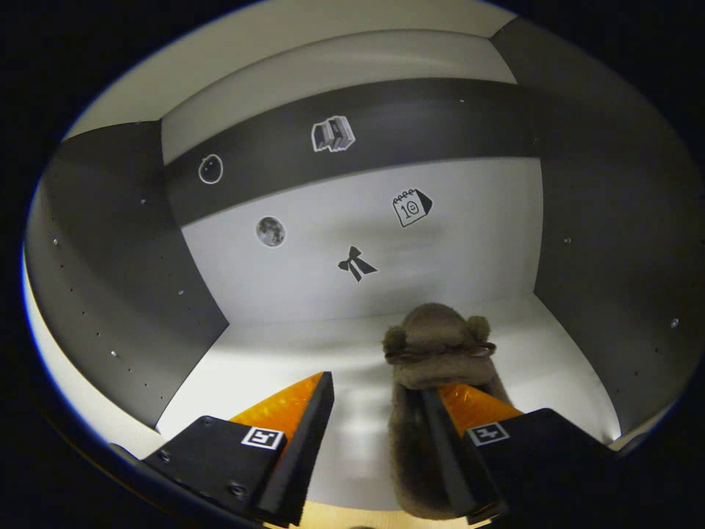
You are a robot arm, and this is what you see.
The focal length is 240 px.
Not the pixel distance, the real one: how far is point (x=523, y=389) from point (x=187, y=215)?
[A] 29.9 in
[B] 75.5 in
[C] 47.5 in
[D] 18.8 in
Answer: [D]
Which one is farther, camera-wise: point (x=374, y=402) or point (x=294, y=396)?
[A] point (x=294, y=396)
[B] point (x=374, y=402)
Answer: [B]
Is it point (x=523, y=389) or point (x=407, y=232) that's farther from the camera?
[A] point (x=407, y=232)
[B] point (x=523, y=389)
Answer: [A]
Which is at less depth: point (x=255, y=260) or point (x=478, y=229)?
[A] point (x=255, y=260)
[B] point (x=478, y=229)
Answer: [B]
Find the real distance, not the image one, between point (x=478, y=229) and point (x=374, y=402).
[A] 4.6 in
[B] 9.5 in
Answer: [B]
